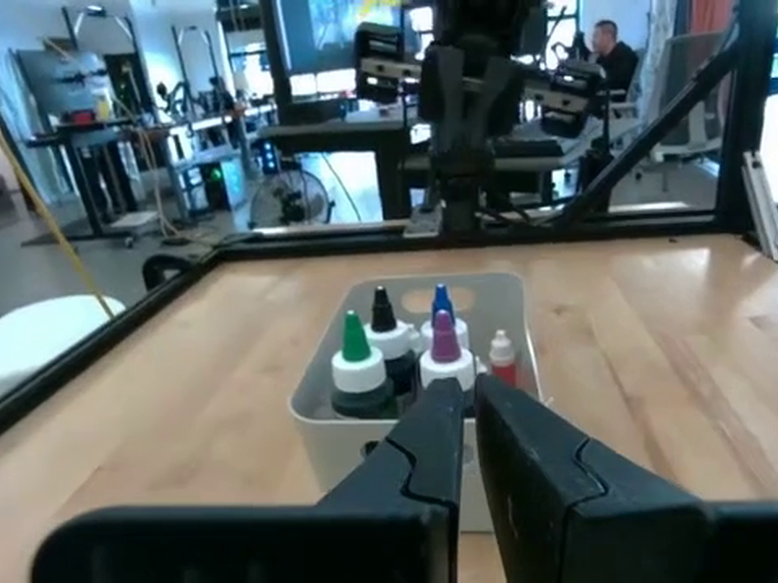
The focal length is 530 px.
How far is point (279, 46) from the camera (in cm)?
115.1
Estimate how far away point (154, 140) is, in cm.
419.1
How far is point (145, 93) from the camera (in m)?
4.28
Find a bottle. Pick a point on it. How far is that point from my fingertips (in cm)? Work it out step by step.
Where the fingertips would meet: at (461, 389), depth ~ 11.0 cm
Bottle: at (363, 395), depth ~ 27.3 cm
Forward = object depth - fingertip depth = 27.3 - 11.0 = 16.3 cm
Right of the fingertips ~ -3.5 cm
Down from the fingertips ~ 3.2 cm
Total distance = sqrt(forward**2 + right**2 + down**2) = sqrt(16.3**2 + (-3.5)**2 + 3.2**2) = 17.0 cm
